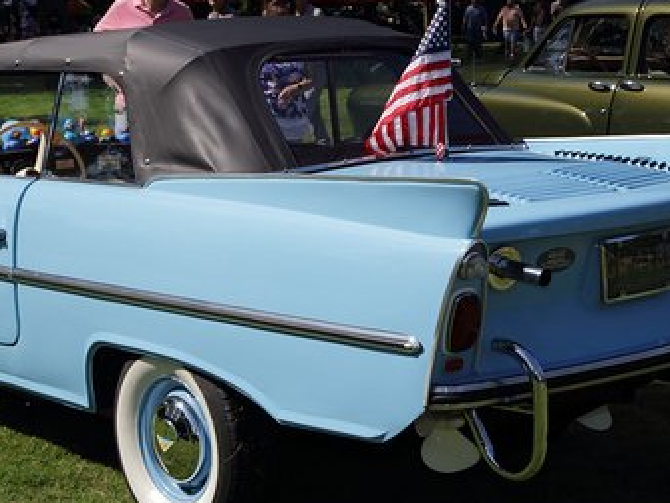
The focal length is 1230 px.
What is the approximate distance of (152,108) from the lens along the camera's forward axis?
4.10m

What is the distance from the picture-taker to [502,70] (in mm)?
9057

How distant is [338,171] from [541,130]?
4.68m

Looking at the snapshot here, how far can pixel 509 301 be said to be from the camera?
10.9 feet

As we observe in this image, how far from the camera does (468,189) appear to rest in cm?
307

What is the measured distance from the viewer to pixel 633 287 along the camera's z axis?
3591 mm

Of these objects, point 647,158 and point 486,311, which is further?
point 647,158

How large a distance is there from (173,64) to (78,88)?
46cm

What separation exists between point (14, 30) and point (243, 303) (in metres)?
37.6

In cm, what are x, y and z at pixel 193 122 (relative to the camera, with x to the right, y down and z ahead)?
(-46, -42, 399)

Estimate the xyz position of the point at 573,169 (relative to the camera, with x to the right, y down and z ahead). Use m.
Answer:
(0.80, -0.27, 4.10)

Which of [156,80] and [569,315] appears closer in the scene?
[569,315]

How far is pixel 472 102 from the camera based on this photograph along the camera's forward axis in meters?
4.76

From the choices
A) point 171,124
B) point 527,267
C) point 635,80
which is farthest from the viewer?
point 635,80

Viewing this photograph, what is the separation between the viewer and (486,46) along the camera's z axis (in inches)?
1711

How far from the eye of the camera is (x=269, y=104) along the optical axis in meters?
4.09

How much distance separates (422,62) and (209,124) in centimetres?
77

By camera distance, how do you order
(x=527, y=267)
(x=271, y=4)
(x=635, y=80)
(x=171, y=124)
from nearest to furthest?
(x=527, y=267), (x=171, y=124), (x=635, y=80), (x=271, y=4)

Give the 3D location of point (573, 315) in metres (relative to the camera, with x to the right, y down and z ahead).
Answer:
(0.67, 0.18, 3.47)

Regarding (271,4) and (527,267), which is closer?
(527,267)

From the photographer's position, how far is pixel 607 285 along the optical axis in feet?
11.6

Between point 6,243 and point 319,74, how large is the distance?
4.06 feet

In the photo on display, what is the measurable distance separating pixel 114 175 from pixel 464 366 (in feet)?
5.08
